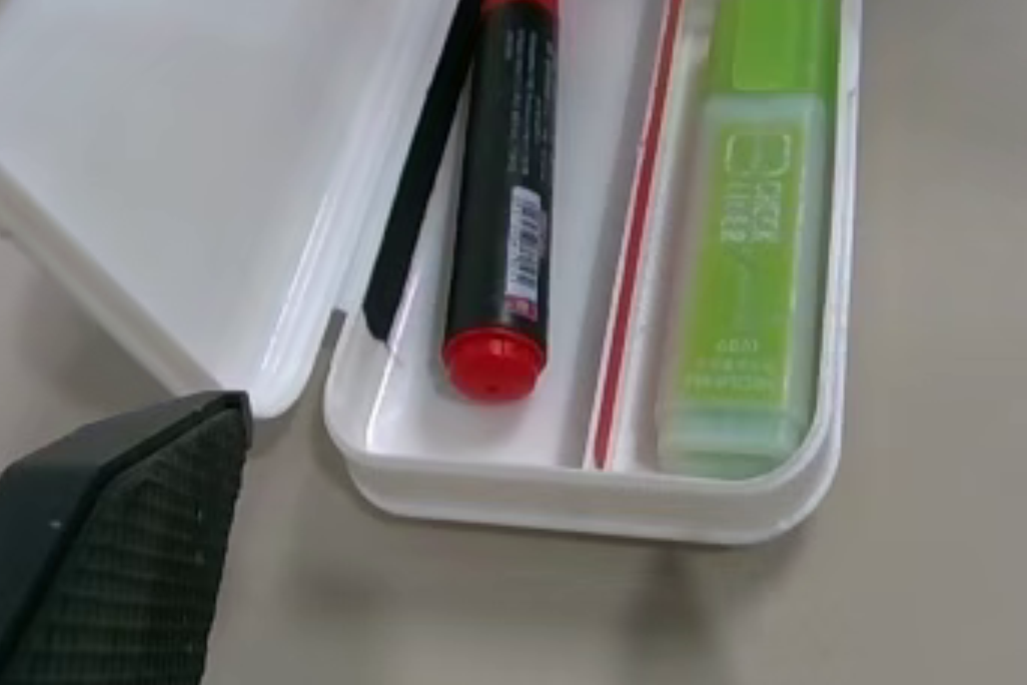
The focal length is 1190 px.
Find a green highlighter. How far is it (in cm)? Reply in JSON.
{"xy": [740, 374], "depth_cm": 19.8}
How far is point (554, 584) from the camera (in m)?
0.197
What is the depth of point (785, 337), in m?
0.200
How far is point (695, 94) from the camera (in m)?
0.246
